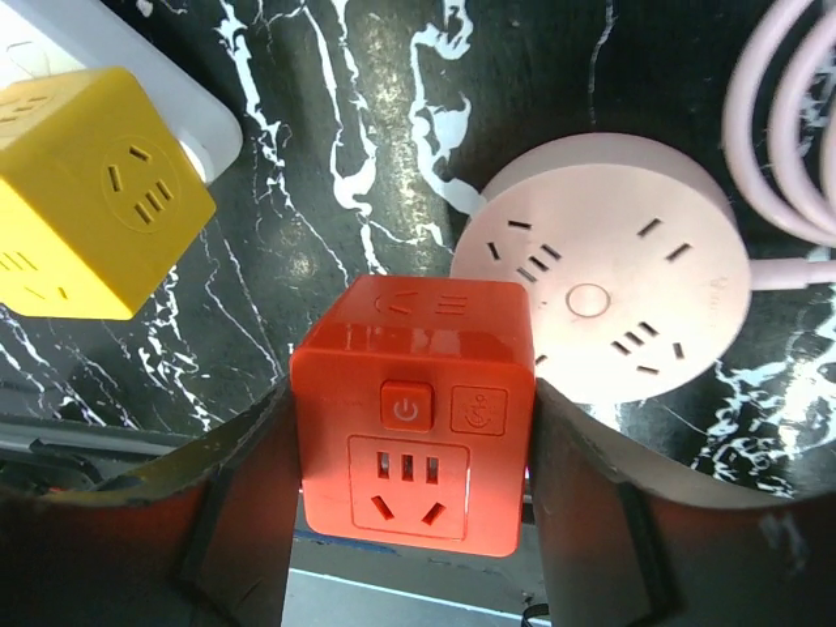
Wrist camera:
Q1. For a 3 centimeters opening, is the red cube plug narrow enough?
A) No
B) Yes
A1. A

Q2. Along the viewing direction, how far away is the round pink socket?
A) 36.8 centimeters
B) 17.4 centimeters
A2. B

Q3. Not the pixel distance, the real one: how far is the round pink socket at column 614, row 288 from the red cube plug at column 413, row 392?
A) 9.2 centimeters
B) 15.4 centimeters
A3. A

